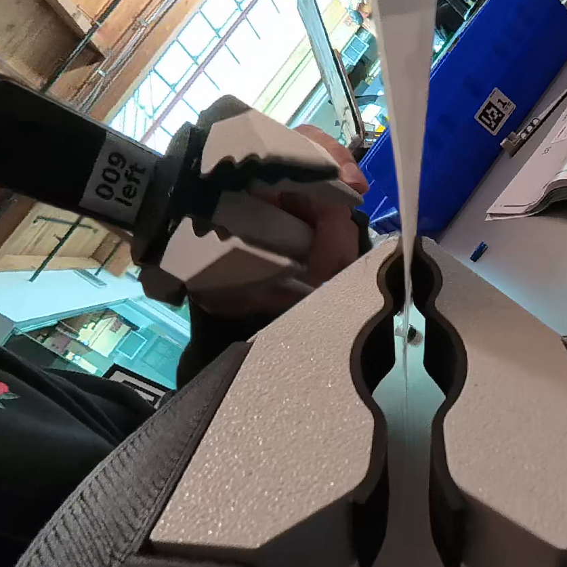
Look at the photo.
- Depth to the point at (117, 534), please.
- 0.071 metres
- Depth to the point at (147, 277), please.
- 0.270 metres
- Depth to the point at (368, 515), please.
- 0.072 metres
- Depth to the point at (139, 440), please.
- 0.083 metres
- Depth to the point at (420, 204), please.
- 0.530 metres
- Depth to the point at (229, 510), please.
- 0.070 metres
